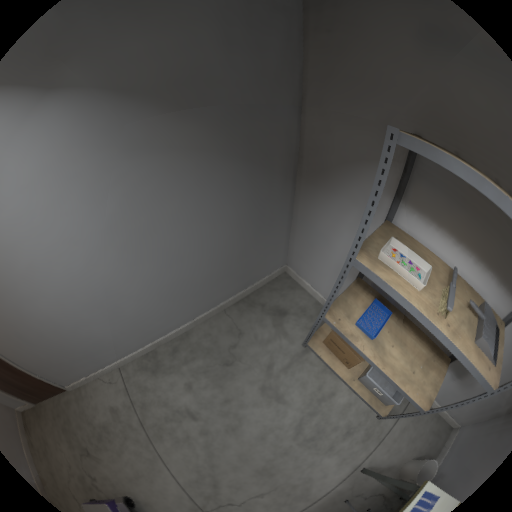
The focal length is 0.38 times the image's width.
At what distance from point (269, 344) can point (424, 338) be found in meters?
1.22

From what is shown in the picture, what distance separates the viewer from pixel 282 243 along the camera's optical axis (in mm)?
1749

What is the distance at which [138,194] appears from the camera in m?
0.75

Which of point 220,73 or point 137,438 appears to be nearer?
point 220,73

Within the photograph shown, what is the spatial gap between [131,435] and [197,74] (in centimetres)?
239.5

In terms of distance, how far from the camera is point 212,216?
1105mm

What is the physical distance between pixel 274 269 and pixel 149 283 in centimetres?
121.2

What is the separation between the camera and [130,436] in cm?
83.8

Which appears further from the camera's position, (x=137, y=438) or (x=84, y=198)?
(x=137, y=438)

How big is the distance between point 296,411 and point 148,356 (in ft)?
4.36

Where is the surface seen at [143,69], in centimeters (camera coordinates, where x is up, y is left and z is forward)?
(73.2, 44.1, 41.1)

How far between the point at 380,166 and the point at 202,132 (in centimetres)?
76.3

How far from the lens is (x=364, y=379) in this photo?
1074mm

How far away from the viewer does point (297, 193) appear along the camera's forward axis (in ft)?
4.66

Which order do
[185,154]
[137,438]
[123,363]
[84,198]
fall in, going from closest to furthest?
[84,198] < [185,154] < [137,438] < [123,363]

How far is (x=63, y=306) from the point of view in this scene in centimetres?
70.8

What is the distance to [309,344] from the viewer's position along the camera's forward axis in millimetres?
1408

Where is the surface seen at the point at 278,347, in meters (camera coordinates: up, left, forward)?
(-0.768, -0.189, 1.498)

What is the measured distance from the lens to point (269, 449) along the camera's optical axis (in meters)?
0.89

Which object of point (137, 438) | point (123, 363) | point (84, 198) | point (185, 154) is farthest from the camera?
point (123, 363)

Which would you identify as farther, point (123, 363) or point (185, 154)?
point (123, 363)

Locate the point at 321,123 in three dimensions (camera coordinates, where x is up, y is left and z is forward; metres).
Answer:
(0.799, -0.395, 0.934)

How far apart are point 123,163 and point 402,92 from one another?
128.5 centimetres
